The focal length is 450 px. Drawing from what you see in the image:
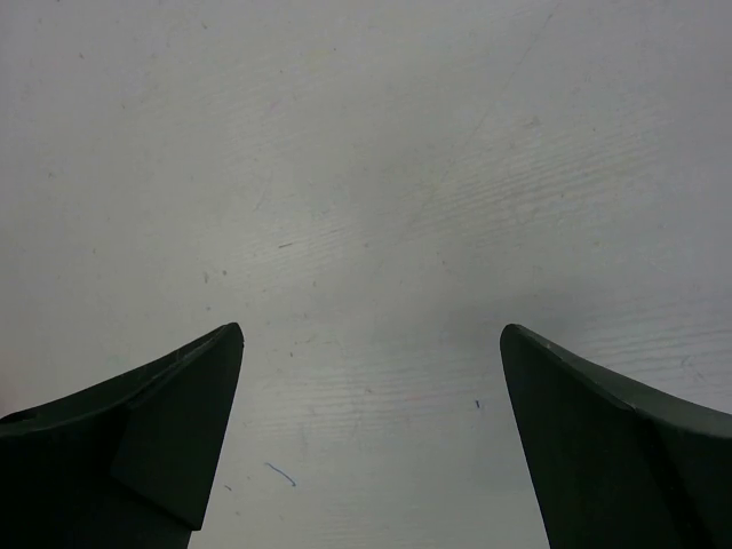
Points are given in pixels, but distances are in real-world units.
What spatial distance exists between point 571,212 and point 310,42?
17.1 centimetres

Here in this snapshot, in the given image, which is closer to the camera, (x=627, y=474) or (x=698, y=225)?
(x=627, y=474)

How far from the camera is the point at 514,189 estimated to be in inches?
8.79

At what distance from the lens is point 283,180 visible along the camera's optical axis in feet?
0.875

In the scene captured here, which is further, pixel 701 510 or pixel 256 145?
pixel 256 145

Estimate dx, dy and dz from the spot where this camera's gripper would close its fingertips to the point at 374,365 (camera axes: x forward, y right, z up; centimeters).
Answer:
(10.6, 0.1, -3.0)

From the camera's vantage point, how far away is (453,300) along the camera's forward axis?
0.237 m

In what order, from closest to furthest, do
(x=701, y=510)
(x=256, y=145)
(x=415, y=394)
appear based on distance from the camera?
(x=701, y=510), (x=415, y=394), (x=256, y=145)

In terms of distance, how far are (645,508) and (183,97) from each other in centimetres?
31.3

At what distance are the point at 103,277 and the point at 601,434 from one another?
0.338 meters

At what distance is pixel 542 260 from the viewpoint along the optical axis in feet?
0.725

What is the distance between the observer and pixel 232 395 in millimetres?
140

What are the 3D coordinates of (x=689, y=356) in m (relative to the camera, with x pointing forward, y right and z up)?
(0.202, 0.143, -0.034)

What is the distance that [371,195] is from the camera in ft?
0.816

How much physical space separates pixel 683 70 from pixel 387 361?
7.77 inches

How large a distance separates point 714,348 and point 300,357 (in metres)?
0.210

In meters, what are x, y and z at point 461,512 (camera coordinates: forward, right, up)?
(0.244, 0.047, -0.126)

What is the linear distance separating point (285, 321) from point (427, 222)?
0.105 meters

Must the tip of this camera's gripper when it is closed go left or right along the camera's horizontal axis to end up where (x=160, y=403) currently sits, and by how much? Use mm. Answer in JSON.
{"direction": "left", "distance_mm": 43}

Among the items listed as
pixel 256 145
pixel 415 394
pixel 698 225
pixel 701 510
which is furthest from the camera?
pixel 256 145

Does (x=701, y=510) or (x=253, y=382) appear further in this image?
(x=253, y=382)

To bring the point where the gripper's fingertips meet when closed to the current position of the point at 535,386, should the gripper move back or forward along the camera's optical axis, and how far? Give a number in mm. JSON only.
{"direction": "back", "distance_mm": 30}

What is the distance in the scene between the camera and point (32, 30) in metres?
0.330

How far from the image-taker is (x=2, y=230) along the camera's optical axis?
1.167ft

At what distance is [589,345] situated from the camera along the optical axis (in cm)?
21.6

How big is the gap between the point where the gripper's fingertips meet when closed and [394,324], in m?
0.101

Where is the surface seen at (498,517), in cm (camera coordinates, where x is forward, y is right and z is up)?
(23.8, 6.5, -12.6)
